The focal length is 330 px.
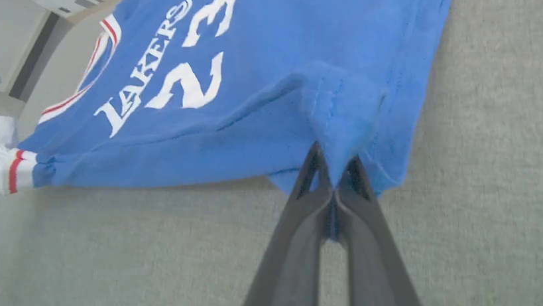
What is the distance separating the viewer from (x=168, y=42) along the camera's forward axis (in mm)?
343

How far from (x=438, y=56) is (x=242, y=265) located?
0.174 m

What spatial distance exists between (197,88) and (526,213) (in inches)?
9.28

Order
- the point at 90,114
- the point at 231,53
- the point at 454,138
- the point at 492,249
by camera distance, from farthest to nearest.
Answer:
the point at 90,114 > the point at 231,53 > the point at 454,138 > the point at 492,249

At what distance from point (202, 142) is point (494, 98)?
0.176 metres

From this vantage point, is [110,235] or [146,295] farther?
[110,235]

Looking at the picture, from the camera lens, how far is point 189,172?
0.785 ft

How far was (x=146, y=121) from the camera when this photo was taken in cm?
29.1

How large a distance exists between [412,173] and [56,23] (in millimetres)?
2328

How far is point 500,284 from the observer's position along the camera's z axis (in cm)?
13.2

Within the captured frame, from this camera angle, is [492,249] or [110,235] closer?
[492,249]

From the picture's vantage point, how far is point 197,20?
1.066ft

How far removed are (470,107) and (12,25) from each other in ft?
7.542

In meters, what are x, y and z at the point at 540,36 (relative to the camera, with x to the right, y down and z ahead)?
(0.138, -0.059, 0.144)

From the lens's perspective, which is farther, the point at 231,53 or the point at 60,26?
the point at 60,26

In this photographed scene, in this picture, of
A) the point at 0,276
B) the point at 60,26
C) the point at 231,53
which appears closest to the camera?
the point at 231,53

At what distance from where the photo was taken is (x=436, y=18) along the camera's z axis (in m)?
0.168

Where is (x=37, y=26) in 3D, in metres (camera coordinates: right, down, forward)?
(-1.284, -0.698, 1.904)

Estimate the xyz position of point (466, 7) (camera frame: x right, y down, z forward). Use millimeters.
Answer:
(116, -86, 172)

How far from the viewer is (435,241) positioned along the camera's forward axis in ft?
0.495

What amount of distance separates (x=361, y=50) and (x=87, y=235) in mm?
301

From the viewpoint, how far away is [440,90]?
0.547ft

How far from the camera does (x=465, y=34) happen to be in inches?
6.58
